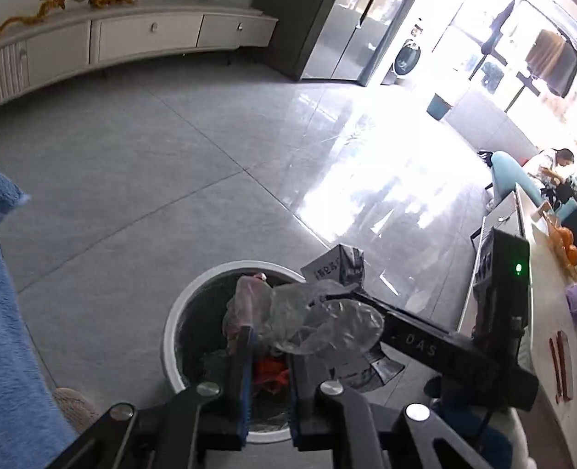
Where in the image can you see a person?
(557,158)

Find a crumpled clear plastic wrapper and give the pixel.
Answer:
(305, 319)

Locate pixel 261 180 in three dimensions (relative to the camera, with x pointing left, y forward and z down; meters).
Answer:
(0.088, 0.943, -0.183)

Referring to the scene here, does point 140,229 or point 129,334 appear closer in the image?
point 129,334

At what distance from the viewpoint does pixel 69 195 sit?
0.632 meters

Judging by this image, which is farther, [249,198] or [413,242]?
[413,242]

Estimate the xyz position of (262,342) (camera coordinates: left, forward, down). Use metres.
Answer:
(0.010, 0.107, 0.043)

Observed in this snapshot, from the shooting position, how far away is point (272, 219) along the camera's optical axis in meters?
0.849

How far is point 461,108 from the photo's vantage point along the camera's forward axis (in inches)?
113.51

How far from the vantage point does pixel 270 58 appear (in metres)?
1.699

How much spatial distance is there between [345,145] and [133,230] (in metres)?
1.069

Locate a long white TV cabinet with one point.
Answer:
[112, 39]

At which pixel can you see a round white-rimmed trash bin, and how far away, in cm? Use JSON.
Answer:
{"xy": [176, 314], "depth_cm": 32.0}

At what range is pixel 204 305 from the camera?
0.393m

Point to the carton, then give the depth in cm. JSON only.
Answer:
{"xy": [337, 268], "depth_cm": 22.9}

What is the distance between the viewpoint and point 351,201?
1061 mm

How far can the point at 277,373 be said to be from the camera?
98mm

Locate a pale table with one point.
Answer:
[548,319]

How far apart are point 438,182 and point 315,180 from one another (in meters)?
1.013

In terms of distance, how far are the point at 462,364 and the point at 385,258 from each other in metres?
0.858

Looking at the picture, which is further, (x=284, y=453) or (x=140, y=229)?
(x=140, y=229)

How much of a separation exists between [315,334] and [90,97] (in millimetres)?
1411

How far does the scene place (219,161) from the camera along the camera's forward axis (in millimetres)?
933
